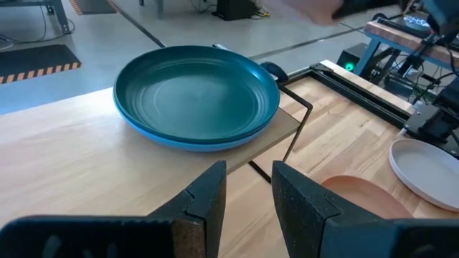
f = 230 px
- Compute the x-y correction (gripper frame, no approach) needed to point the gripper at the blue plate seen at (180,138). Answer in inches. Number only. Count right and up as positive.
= (-2.3, -1.1)
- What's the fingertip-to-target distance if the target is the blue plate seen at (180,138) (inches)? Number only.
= 5.1
